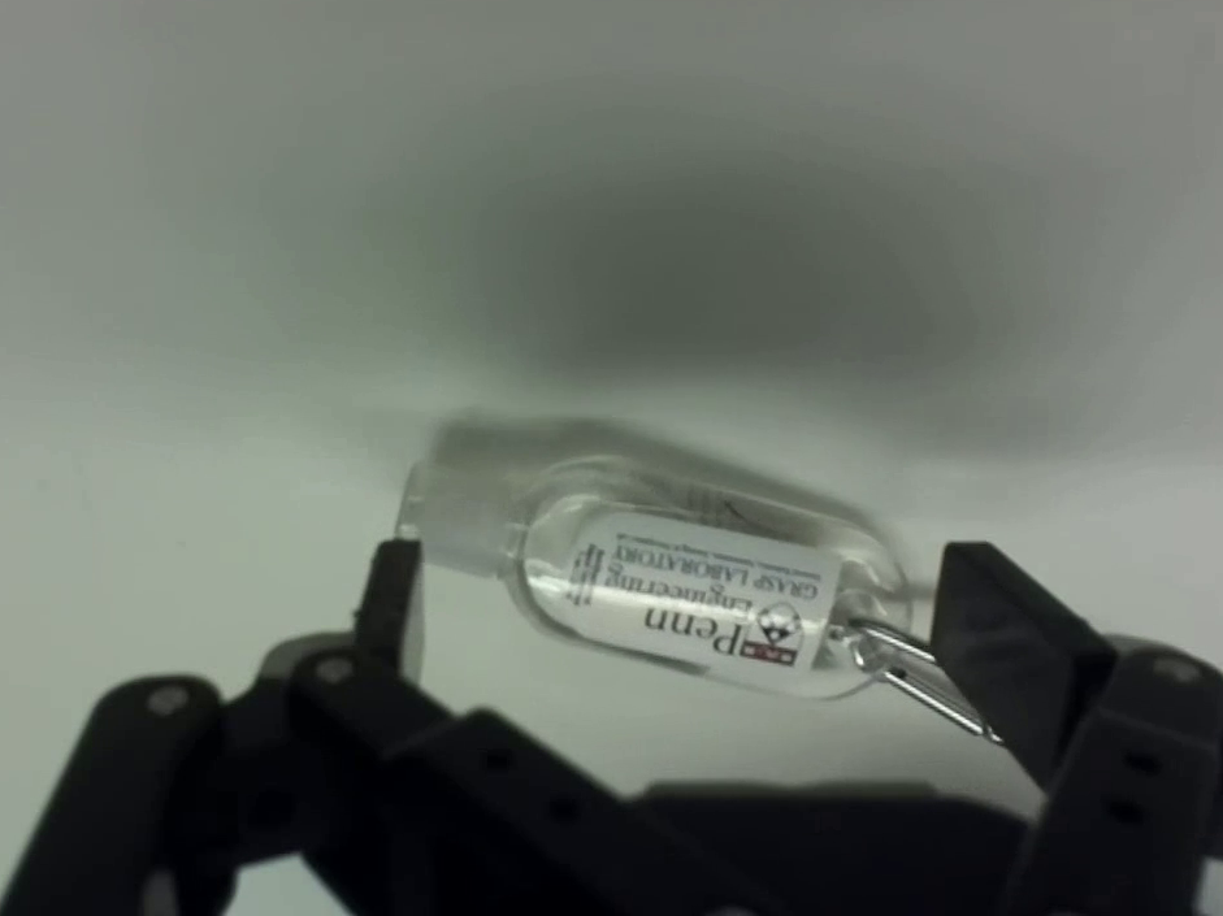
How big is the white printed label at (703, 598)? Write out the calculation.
True size ~ 4.8 cm
Edge pixels: (569, 569), (826, 625)
Apparent size = sqrt((826 - 569)**2 + (625 - 569)**2) = 263 px
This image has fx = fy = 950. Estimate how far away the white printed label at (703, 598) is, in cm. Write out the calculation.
Depth = focal length * true size / apparent size = 950 * 4.8 / 263 = 17.3 cm
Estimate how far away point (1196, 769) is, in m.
0.09
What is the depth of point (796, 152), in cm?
16.7
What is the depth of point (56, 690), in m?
0.25
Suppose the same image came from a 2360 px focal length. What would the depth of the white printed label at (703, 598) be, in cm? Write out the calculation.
Depth = focal length * true size / apparent size = 2360 * 4.8 / 263 = 43.1 cm
